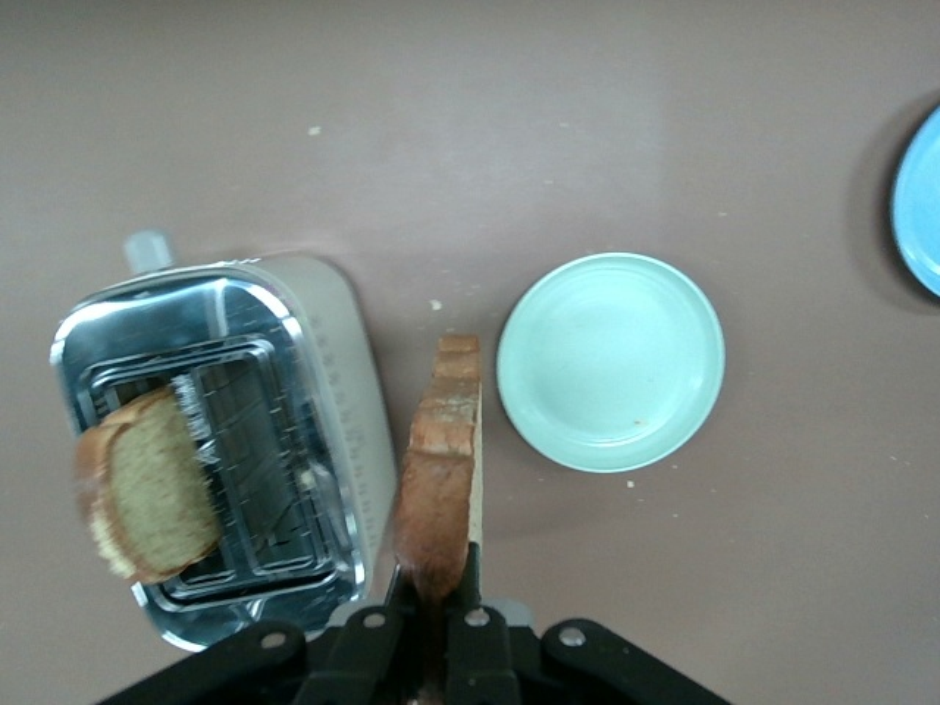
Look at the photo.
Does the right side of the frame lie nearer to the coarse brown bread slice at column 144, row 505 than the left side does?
no

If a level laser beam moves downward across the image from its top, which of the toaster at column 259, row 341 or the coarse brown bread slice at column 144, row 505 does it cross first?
the toaster

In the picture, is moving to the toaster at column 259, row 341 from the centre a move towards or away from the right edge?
away from

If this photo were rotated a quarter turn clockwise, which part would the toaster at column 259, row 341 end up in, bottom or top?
top

